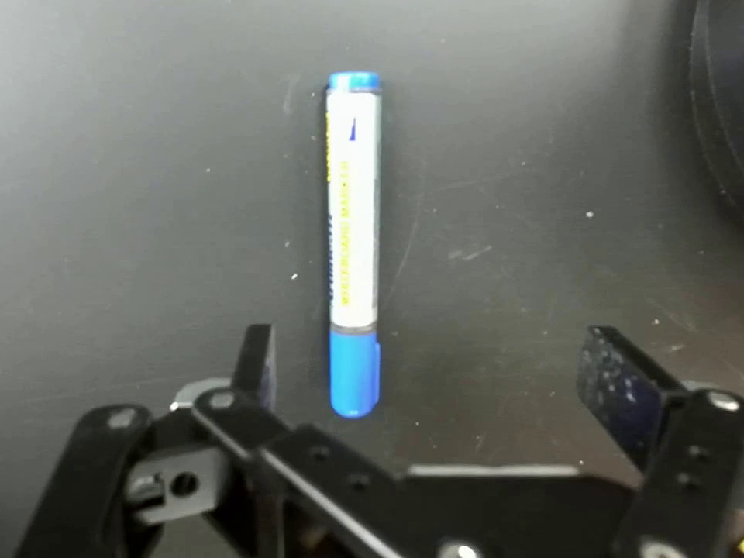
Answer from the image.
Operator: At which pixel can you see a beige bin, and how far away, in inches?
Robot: The camera can't see the beige bin from here.
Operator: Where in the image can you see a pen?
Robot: (353, 225)
